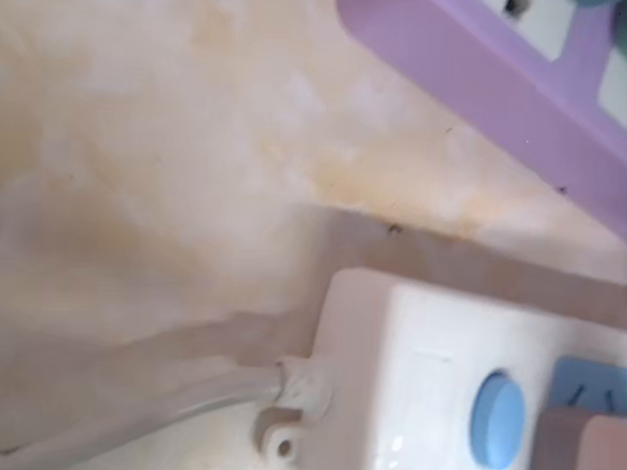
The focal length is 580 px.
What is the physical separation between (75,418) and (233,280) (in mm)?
43

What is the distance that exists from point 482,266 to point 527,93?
0.049 metres

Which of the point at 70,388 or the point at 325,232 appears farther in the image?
the point at 325,232

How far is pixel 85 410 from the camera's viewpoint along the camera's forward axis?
0.397 ft

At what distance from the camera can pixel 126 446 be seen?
0.408ft

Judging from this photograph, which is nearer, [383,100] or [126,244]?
[126,244]

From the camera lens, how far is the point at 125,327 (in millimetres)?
124

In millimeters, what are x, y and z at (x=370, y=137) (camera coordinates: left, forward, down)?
(-15, 150, -24)

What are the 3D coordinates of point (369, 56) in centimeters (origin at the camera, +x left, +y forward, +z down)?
(-1.5, 14.9, -4.3)

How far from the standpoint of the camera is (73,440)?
0.120 m

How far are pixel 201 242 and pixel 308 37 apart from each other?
0.054m

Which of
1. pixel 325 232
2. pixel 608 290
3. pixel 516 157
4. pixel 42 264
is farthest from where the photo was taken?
pixel 608 290

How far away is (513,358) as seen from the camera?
0.441 feet

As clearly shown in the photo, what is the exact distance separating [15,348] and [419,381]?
0.083m

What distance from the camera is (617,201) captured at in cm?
17.0

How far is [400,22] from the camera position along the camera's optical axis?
5.27 inches

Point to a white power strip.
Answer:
(392,434)

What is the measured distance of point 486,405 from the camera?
0.128 m
